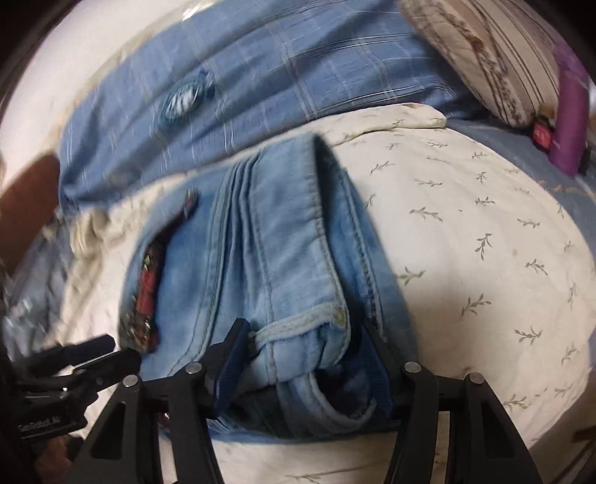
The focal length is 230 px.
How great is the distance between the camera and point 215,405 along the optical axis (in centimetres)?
6.1

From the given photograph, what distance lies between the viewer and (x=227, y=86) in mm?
337

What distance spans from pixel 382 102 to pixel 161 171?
47.1 cm

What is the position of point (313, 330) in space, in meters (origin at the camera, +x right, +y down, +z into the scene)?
(0.005, 0.028, 0.091)

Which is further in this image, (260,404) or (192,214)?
(192,214)

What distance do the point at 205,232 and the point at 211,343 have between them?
7.0cm

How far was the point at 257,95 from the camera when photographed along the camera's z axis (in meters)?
0.344

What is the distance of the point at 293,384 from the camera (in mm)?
86

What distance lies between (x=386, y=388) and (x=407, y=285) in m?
0.079

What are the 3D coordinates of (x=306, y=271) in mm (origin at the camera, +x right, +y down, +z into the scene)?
(2, 5, 112)

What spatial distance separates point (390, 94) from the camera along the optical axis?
0.316m

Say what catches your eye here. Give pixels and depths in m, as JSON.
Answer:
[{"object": "jeans", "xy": [291, 268], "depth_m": 0.115}]

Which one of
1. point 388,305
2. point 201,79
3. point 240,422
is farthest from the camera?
point 201,79

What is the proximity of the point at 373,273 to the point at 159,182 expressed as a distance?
0.495m

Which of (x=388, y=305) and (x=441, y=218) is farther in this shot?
(x=441, y=218)

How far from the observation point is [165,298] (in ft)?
0.400

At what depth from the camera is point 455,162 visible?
196 mm

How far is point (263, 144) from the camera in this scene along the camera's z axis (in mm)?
365
